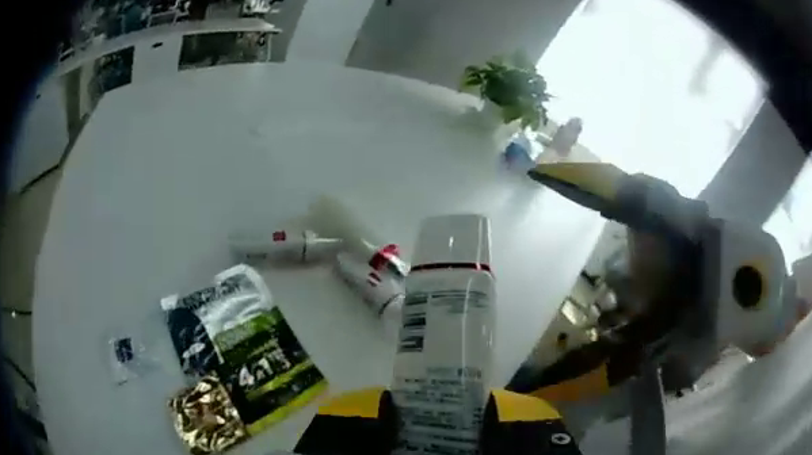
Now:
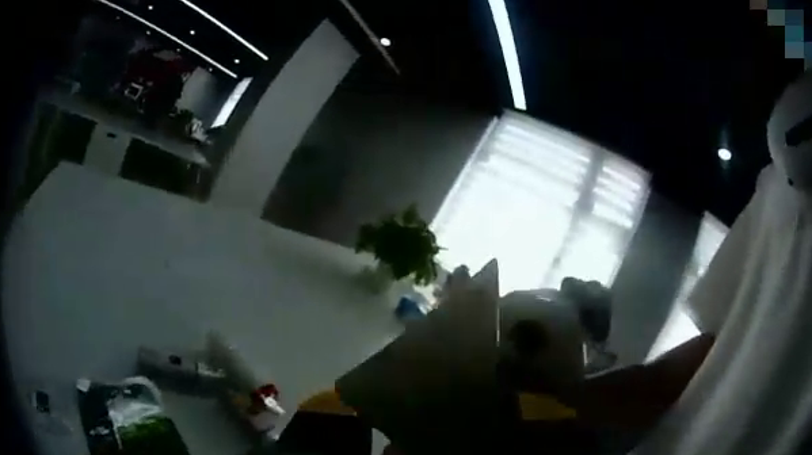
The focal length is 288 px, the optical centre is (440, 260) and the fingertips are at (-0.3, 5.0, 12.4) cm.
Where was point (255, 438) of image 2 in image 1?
[377, 310]
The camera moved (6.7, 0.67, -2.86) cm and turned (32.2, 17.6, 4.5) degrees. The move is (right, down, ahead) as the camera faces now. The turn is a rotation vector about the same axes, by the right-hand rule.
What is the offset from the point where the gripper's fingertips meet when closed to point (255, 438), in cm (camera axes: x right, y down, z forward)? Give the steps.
In image 1: (377, 310)
Lens distortion: too large to triangulate
Depth by eye ~ 21.9 cm
Right of the camera ~ -20.2 cm
Down from the camera ~ 19.4 cm
Offset = (right, down, depth) - fingertips = (-20.2, 19.4, 21.9) - (-0.3, 5.0, 12.4) = (-19.9, 14.4, 9.5) cm
Between the fingers? no
